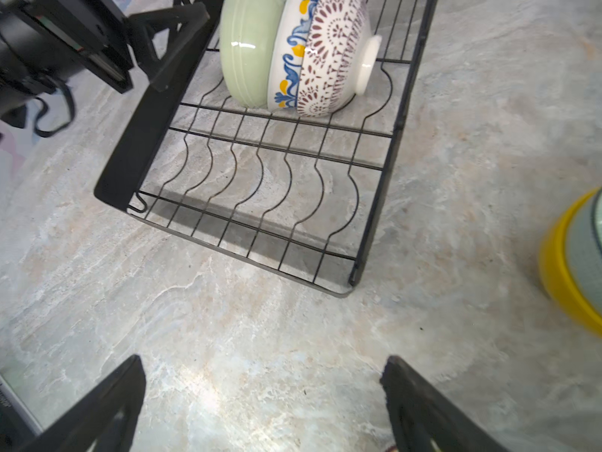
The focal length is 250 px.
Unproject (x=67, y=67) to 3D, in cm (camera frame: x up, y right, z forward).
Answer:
(11.9, -18.8, 17.9)

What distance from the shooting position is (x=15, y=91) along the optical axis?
174 mm

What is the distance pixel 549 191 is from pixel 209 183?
350 millimetres

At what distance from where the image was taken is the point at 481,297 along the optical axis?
0.248 meters

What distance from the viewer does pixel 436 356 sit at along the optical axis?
0.239 metres

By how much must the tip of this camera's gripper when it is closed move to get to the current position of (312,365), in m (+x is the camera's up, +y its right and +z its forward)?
(-0.074, 0.022, 0.152)

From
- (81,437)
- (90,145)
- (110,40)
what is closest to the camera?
(81,437)

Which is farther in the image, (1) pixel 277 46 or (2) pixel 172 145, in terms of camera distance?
(2) pixel 172 145

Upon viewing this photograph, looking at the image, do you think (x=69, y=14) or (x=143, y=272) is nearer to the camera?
(x=69, y=14)

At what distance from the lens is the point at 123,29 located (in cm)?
20.9

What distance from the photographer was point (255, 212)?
29.5 cm

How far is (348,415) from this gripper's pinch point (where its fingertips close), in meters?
0.182

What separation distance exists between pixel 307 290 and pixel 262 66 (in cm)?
21.4

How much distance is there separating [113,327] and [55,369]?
3.60 inches

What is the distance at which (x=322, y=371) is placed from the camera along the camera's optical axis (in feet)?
0.801

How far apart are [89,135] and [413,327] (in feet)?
1.739

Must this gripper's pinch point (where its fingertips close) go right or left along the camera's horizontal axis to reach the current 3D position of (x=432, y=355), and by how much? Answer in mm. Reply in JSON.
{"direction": "right", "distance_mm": 126}

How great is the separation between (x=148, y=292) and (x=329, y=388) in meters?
0.227

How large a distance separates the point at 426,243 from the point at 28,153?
643 mm

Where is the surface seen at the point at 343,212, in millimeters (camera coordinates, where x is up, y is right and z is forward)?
(13, 43, 282)

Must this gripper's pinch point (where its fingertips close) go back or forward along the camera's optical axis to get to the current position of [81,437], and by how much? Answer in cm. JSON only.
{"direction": "back", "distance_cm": 4.3}

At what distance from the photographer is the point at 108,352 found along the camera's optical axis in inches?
10.76

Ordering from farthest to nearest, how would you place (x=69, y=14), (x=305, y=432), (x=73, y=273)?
1. (x=73, y=273)
2. (x=305, y=432)
3. (x=69, y=14)

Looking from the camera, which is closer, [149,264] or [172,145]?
[149,264]

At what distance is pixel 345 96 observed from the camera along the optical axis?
26.3 cm

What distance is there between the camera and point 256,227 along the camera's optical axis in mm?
286

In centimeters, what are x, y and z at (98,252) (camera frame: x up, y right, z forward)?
(-3.4, -28.1, 31.4)
